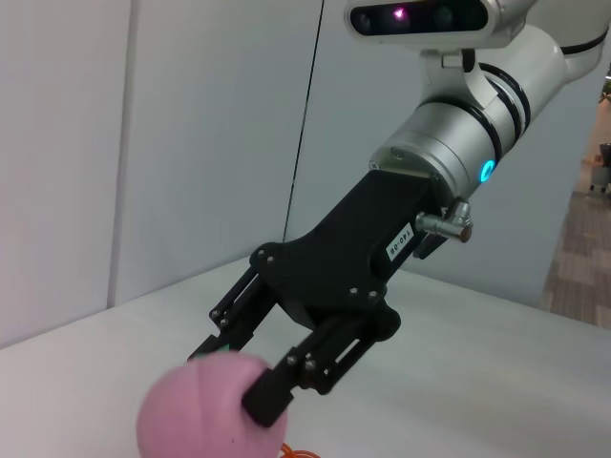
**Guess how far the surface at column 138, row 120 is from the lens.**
~582 millimeters

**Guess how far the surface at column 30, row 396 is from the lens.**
~450 millimeters

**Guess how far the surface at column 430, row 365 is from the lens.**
~619 millimeters

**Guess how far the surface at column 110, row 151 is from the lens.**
~555 millimeters

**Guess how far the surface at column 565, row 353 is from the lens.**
~716 millimeters

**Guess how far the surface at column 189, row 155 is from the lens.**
~678 millimeters

